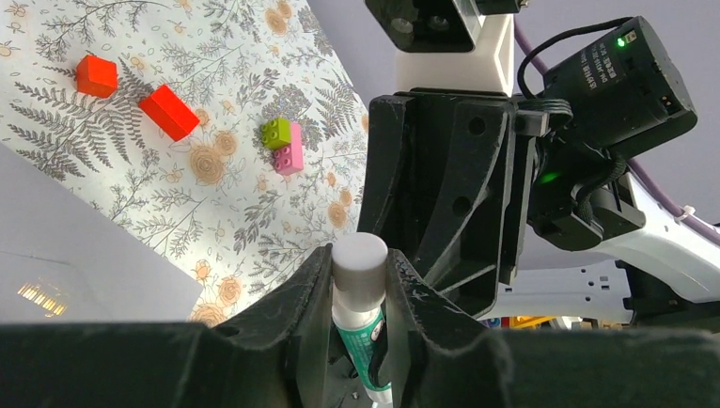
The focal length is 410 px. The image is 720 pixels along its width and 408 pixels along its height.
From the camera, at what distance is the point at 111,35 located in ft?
1.311

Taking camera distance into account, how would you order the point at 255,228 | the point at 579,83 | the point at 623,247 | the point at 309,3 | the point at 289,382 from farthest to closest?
the point at 309,3 → the point at 255,228 → the point at 623,247 → the point at 579,83 → the point at 289,382

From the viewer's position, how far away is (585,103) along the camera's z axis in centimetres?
21.5

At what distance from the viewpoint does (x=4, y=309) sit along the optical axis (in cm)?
28.7

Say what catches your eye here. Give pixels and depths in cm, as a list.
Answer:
- green-and-pink brick [283, 146]: 52.7 cm
- white cap [359, 256]: 13.5 cm

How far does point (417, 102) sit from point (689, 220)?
0.299 m

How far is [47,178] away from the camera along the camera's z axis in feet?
1.071

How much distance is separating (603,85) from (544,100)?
0.034 metres

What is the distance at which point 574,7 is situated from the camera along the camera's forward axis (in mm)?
581

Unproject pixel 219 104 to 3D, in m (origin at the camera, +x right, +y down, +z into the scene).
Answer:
(-0.169, -0.119, 0.486)

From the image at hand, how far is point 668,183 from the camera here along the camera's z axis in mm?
671

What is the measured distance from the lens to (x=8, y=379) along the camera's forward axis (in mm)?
31

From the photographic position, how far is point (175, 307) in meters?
0.383

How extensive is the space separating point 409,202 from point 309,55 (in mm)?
526

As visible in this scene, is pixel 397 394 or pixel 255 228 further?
pixel 255 228

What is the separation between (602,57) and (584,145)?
0.047 m

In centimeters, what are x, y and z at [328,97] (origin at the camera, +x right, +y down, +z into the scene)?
(-5.2, -17.6, 67.0)

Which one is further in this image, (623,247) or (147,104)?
(147,104)
